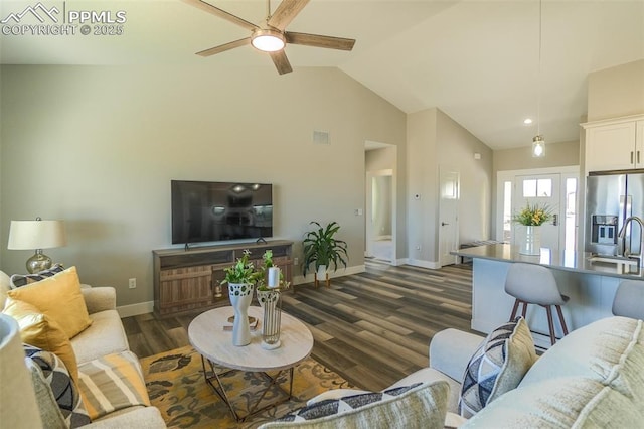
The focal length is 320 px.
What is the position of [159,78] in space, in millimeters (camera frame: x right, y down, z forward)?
(-2049, -1719, 4008)

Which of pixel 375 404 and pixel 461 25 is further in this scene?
pixel 461 25

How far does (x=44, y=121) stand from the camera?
3.42 metres

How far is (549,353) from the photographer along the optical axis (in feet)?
3.44

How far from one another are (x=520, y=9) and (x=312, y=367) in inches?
180

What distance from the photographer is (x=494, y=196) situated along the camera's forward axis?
808 cm

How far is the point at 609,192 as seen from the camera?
4215mm

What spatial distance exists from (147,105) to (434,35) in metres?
3.96

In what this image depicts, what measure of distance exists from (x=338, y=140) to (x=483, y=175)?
424 centimetres

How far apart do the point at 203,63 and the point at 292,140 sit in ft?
5.45

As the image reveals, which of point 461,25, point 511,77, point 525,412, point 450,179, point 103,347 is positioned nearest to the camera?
point 525,412

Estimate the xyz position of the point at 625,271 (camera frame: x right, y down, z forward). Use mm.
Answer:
(2252, 422, 2359)

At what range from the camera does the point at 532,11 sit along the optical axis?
3758mm

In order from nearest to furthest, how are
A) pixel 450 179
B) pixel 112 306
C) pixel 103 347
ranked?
pixel 103 347 → pixel 112 306 → pixel 450 179

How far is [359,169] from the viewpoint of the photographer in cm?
609

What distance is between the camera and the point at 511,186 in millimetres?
7789

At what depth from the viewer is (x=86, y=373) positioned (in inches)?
67.7

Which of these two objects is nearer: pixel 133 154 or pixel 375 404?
pixel 375 404

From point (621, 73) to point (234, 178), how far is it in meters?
5.47

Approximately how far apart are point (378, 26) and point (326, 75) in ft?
5.15

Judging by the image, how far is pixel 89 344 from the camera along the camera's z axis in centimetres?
204

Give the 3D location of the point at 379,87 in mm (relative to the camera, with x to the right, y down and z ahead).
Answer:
(1107, -2436, 6082)
